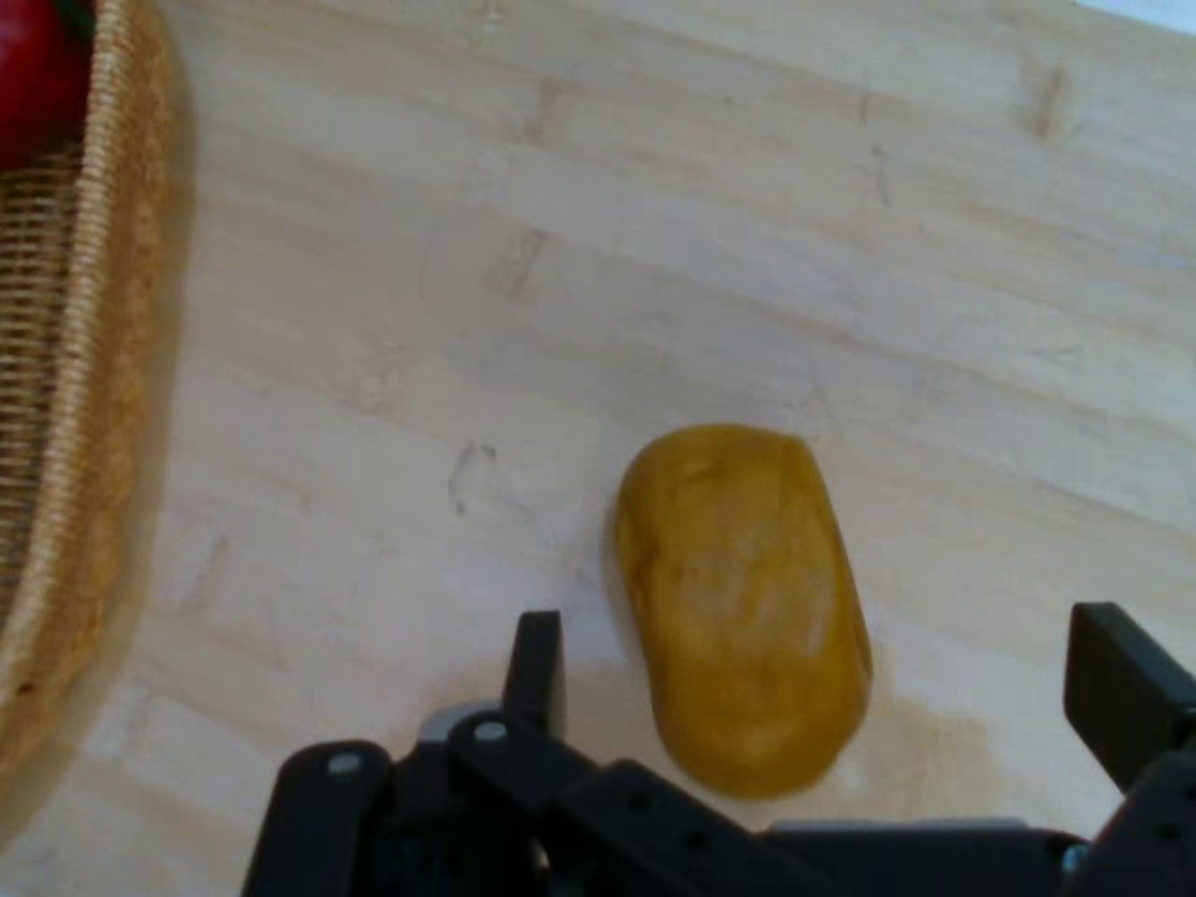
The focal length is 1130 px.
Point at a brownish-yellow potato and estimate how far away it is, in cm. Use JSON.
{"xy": [744, 600], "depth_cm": 26.2}
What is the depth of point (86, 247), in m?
0.305
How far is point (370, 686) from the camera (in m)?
0.327
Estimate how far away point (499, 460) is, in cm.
33.6
